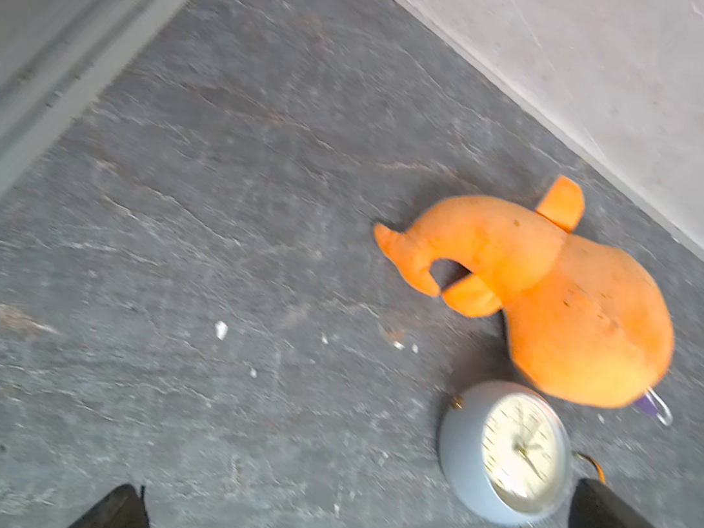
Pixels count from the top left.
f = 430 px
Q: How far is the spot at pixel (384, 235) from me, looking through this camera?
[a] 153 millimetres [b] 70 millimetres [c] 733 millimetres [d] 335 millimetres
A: d
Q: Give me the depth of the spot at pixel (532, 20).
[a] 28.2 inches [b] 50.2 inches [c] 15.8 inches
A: c
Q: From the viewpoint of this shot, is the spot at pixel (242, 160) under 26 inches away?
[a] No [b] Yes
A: b
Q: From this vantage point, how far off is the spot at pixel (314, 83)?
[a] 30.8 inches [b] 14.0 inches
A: b
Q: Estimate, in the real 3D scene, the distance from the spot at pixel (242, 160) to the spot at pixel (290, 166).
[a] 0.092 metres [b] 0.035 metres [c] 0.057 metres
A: b
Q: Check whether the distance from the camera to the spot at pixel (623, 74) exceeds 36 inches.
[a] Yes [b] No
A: b
